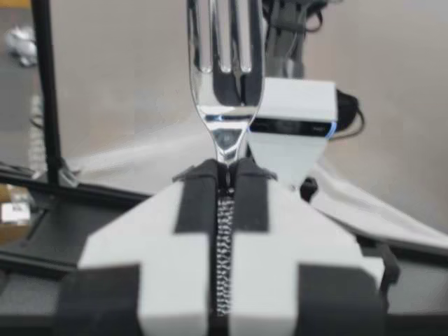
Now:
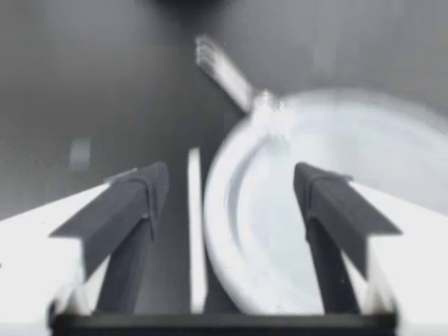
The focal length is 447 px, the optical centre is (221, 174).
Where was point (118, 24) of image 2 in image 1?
out of view
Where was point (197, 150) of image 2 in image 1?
out of view
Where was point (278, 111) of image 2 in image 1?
out of view
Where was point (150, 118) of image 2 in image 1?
out of view
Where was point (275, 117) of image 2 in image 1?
out of view
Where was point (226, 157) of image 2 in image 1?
out of view
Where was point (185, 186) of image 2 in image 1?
out of view
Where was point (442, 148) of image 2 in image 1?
out of view
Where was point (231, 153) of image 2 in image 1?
out of view
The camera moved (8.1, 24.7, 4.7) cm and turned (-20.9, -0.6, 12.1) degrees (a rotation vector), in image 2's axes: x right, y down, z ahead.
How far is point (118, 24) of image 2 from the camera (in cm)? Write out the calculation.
In image 1: out of view, so can't triangulate
Depth ≈ 53.0 cm
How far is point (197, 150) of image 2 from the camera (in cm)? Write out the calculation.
In image 1: out of view, so can't triangulate
Depth ≈ 41.9 cm
